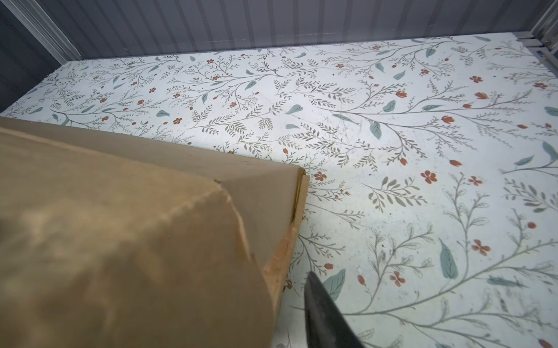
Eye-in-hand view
more remote of the spot at pixel (436,79) and the spot at pixel (418,259): the spot at pixel (436,79)
the spot at pixel (40,25) depth estimate: 0.519 m
depth at the spot at pixel (136,102): 0.408 m
3D dist the spot at pixel (136,102) to the spot at pixel (479,22): 0.724 m
the spot at pixel (436,79) / the spot at pixel (175,18) distance: 0.586 m
camera range to the spot at pixel (479,22): 0.414 m
the spot at pixel (392,24) depth: 0.434 m
